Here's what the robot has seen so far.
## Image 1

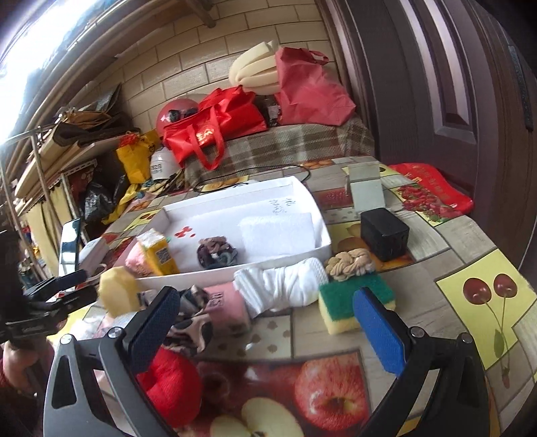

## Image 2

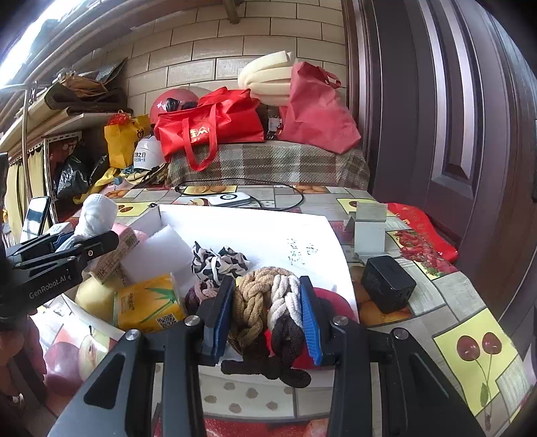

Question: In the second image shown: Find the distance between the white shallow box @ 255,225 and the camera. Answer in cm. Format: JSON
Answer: {"result_cm": 35.0}

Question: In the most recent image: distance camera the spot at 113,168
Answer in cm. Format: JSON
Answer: {"result_cm": 76.5}

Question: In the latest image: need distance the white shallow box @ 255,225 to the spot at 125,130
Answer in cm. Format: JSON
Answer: {"result_cm": 82.8}

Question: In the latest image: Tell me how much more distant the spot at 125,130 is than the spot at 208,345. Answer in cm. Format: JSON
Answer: {"result_cm": 63.1}

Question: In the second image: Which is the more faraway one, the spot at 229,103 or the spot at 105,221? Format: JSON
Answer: {"result": "spot at 229,103"}

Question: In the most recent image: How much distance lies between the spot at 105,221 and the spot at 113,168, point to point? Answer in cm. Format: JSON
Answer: {"result_cm": 88.8}

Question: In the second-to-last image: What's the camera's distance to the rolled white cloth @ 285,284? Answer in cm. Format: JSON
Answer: {"result_cm": 18.0}

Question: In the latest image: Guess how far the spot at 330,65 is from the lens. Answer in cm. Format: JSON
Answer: {"result_cm": 77.5}

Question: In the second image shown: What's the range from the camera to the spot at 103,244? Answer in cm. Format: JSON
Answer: {"result_cm": 14.2}

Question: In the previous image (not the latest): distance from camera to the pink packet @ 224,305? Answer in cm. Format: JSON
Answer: {"result_cm": 17.6}

